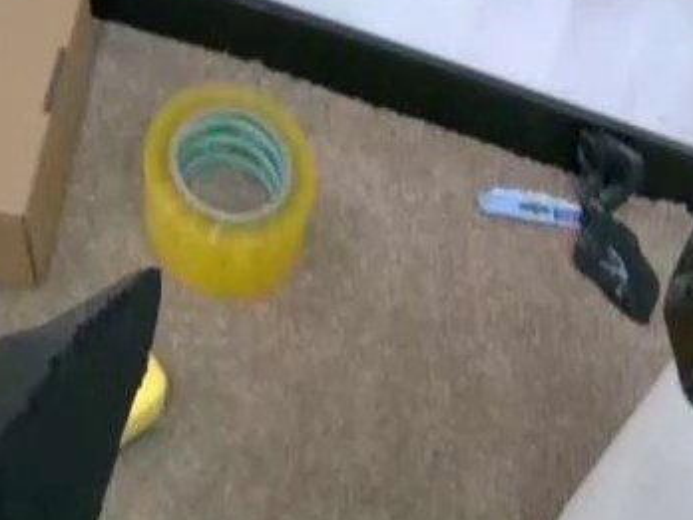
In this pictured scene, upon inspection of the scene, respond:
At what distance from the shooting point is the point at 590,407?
491mm

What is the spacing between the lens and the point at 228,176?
506mm

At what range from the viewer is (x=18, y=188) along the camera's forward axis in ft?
1.279

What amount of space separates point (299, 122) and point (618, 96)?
0.935 feet

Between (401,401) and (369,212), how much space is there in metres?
0.130

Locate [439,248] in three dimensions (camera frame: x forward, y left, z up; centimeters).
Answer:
(53.1, -7.9, 0.6)

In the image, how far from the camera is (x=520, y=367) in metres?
0.493

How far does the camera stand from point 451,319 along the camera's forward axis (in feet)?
1.635

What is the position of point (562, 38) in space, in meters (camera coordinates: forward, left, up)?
(0.546, -0.185, 0.140)

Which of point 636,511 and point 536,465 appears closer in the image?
point 636,511

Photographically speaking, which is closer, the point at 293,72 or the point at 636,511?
the point at 636,511

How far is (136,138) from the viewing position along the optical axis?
1.667ft

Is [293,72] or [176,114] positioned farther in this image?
[293,72]

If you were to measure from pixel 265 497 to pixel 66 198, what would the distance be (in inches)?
8.57

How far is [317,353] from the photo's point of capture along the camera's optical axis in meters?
0.456

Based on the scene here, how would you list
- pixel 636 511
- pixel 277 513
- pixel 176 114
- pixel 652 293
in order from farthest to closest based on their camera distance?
1. pixel 652 293
2. pixel 176 114
3. pixel 277 513
4. pixel 636 511

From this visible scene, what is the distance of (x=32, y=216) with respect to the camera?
1.308 feet

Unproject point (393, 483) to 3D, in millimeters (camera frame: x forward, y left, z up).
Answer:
(423, -33, -112)

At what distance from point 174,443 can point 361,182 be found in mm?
230

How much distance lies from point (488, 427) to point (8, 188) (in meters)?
0.337

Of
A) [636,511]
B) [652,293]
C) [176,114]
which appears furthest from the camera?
[652,293]

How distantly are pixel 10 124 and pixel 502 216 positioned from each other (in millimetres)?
383

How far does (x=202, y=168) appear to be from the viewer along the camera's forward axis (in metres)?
0.498
